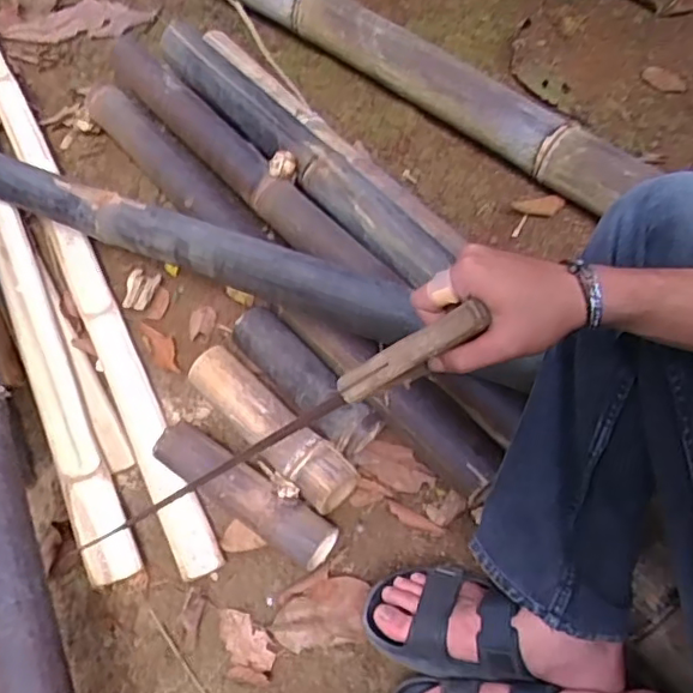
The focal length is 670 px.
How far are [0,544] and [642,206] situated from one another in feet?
2.16

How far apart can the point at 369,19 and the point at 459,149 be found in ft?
0.82

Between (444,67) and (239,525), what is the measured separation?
716mm

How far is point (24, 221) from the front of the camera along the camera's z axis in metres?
1.04

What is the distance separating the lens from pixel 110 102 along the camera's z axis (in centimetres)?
110.7

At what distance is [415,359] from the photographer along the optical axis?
0.45 meters

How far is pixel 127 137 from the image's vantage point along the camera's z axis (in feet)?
3.61

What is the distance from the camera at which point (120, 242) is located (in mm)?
885

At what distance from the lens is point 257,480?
0.78 m

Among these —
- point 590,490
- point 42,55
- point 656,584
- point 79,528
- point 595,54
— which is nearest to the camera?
point 590,490

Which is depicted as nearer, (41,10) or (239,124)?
(239,124)

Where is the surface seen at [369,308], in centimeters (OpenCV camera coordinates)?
(2.6, -4.1, 73.4)

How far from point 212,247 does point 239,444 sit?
25.0cm

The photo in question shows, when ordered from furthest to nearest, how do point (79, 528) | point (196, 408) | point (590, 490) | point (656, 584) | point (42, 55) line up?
point (42, 55) → point (196, 408) → point (79, 528) → point (656, 584) → point (590, 490)

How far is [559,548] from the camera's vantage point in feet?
1.95

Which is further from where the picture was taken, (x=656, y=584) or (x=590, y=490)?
(x=656, y=584)

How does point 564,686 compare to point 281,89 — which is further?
point 281,89

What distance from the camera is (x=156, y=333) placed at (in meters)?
0.94

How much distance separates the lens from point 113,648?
730 mm

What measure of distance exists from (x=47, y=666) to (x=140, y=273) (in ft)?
1.82

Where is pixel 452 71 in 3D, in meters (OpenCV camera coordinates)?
(0.158, -0.408, 1.002)

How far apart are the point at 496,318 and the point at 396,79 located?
71.3 centimetres

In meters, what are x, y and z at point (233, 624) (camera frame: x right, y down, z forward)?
(-0.126, 0.309, 0.742)
